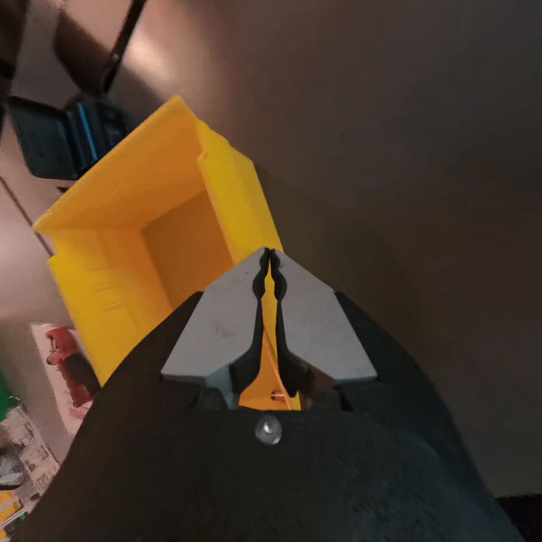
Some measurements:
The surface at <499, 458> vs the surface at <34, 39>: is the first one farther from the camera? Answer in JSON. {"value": false}
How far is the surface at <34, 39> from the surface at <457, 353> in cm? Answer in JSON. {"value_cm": 62.3}
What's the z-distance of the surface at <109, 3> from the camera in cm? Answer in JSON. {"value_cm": 25.0}
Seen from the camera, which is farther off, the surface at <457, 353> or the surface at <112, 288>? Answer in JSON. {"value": "surface at <112, 288>"}
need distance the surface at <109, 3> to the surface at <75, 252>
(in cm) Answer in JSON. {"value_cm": 27.6}
